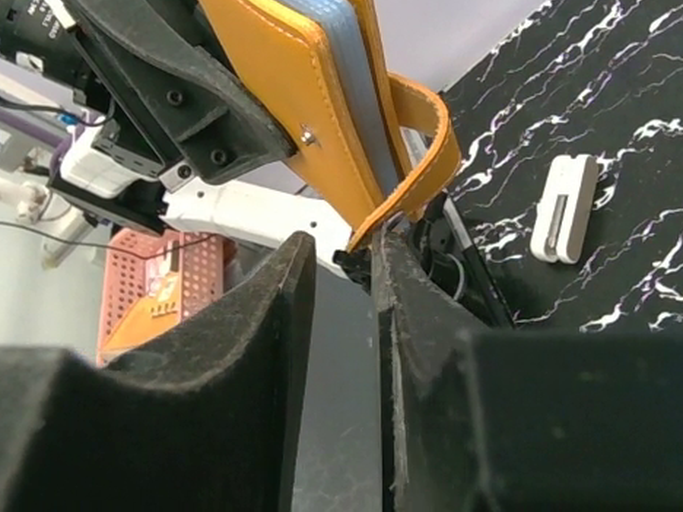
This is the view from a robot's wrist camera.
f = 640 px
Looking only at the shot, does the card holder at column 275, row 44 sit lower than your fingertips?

No

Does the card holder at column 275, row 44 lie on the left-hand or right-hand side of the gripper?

Left

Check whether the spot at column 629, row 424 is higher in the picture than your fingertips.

No

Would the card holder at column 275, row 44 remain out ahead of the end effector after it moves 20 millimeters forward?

Yes

